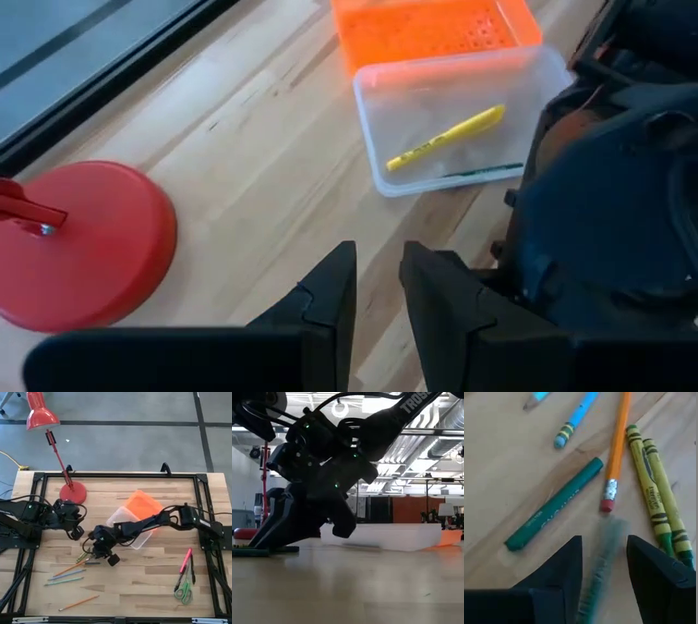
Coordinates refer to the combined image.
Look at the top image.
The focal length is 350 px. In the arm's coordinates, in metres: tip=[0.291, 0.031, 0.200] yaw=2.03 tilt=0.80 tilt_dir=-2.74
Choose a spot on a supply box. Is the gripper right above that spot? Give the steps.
Supply box: at (457, 125)
Going straight down, the gripper lands at: (350, 328)
Offset right in the picture ≈ 0.107 m
Offset up in the picture ≈ 0.192 m
Picture right, in the arm's axes = (cos(yaw), sin(yaw)) = (cos(2.03), sin(2.03)) = (-0.443, 0.896)
Picture up, in the arm's axes = (-sin(yaw), cos(yaw)) = (-0.896, -0.443)
Move = offset right * picture right + offset up * picture up = 0.107 * (-0.443, 0.896) + 0.192 * (-0.896, -0.443) = (-0.219, 0.011) m
New position = tip + move = (0.291, 0.031) + (-0.219, 0.011) = (0.072, 0.042) m
Distance to move = sqrt((-0.219)^2 + 0.011^2) = 0.219 m
Lined up (within 0.02 m)? 0.219 >= 0.02, so no
